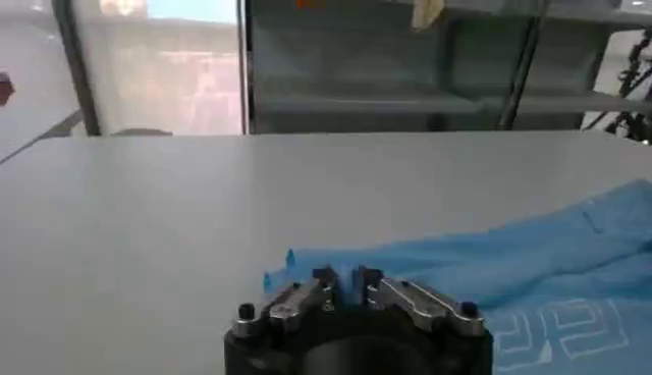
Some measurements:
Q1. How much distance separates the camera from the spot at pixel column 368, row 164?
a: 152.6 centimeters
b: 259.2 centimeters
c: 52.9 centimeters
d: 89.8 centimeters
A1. c

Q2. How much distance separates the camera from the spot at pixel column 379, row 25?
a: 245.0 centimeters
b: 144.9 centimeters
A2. b

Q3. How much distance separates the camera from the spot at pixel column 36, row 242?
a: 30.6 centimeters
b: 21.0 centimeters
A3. a

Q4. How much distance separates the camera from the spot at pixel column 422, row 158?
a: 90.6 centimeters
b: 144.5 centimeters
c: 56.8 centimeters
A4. c

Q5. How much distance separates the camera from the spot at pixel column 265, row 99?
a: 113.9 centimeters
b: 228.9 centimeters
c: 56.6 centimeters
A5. a

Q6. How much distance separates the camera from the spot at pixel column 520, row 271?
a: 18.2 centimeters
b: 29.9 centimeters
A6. b

